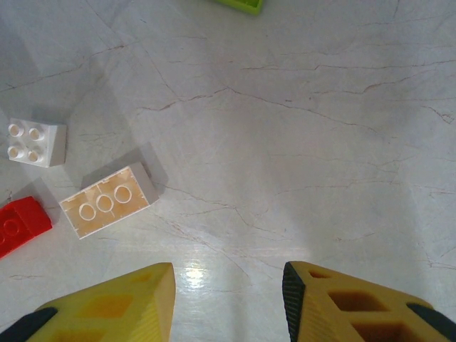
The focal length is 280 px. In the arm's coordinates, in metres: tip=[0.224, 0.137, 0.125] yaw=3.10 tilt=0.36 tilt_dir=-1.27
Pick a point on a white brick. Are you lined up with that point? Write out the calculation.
White brick: at (33, 141)
Where the gripper would land: (247, 200)
Error right in the image ~ -0.154 m
Error up in the image ~ 0.045 m
Image right, in the arm's axes = (cos(yaw), sin(yaw)) = (cos(3.10), sin(3.10)) = (-0.999, 0.042)
Image up, in the arm's axes = (-sin(yaw), cos(yaw)) = (-0.042, -0.999)
Move = error right * image right + error up * image up = -0.154 * (-0.999, 0.042) + 0.045 * (-0.042, -0.999) = (0.152, -0.051) m
New position = tip + move = (0.224, 0.137) + (0.152, -0.051) = (0.376, 0.086) m
Distance to move = sqrt(0.152**2 + (-0.051)**2) = 0.160 m
Lined up (within 0.02 m)? 0.160 >= 0.02, so no
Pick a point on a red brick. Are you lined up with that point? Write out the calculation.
Red brick: at (21, 224)
Where the gripper would land: (247, 200)
Error right in the image ~ -0.173 m
Error up in the image ~ -0.019 m
Image right, in the arm's axes = (cos(yaw), sin(yaw)) = (cos(3.10), sin(3.10)) = (-0.999, 0.042)
Image up, in the arm's axes = (-sin(yaw), cos(yaw)) = (-0.042, -0.999)
Move = error right * image right + error up * image up = -0.173 * (-0.999, 0.042) + (-0.019) * (-0.042, -0.999) = (0.174, 0.012) m
New position = tip + move = (0.224, 0.137) + (0.174, 0.012) = (0.398, 0.149) m
Distance to move = sqrt(0.174**2 + 0.012**2) = 0.174 m
Lined up (within 0.02 m)? 0.174 >= 0.02, so no
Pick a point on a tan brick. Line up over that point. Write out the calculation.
Tan brick: at (107, 199)
Where the gripper would land: (247, 200)
Error right in the image ~ -0.098 m
Error up in the image ~ 0.003 m
Image right, in the arm's axes = (cos(yaw), sin(yaw)) = (cos(3.10), sin(3.10)) = (-0.999, 0.042)
Image up, in the arm's axes = (-sin(yaw), cos(yaw)) = (-0.042, -0.999)
Move = error right * image right + error up * image up = -0.098 * (-0.999, 0.042) + 0.003 * (-0.042, -0.999) = (0.098, -0.007) m
New position = tip + move = (0.224, 0.137) + (0.098, -0.007) = (0.322, 0.130) m
Distance to move = sqrt(0.098**2 + (-0.007)**2) = 0.098 m
Lined up before moving (within 0.02 m)? 0.098 >= 0.02, so no
